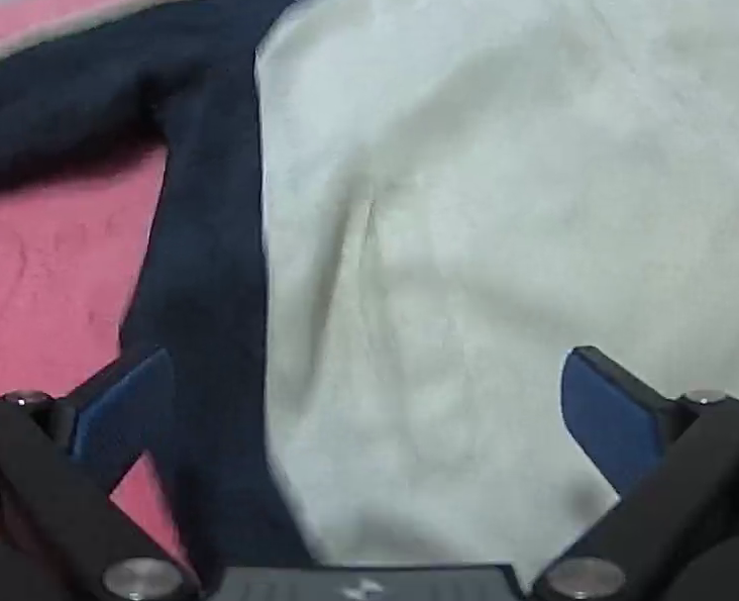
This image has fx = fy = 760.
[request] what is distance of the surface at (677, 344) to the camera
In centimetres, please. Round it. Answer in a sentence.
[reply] I'd say 20 cm.
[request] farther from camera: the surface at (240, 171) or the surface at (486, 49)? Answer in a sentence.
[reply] The surface at (486, 49) is farther.
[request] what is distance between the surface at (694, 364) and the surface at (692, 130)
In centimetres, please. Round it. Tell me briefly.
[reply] Estimated: 14 cm.
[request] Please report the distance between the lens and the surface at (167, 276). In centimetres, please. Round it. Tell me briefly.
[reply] Maybe 22 cm.
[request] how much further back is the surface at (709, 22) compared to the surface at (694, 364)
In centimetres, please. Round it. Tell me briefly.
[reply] By about 18 cm.
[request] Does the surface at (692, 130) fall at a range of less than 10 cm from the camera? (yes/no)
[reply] No
